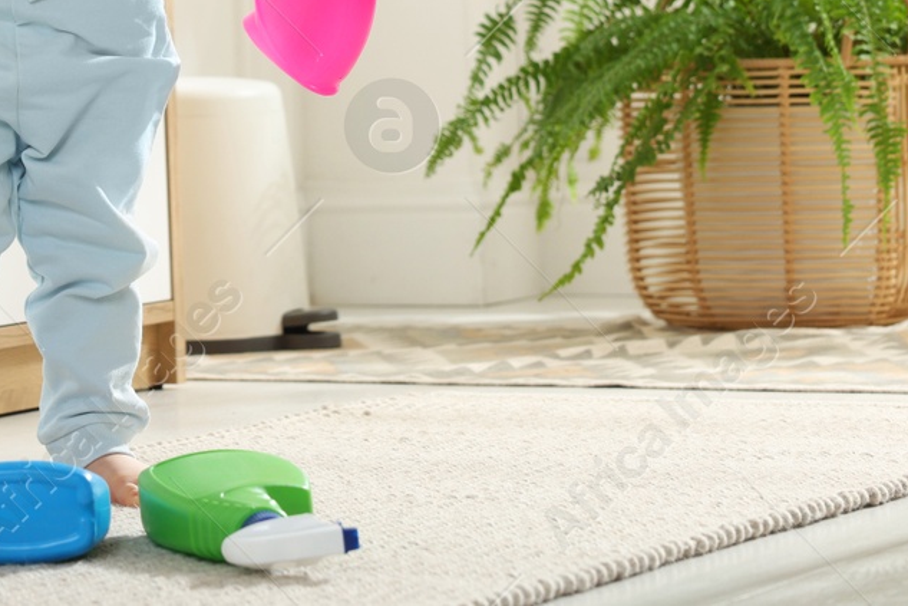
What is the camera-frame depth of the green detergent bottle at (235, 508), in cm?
385.6
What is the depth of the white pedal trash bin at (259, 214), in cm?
531.0
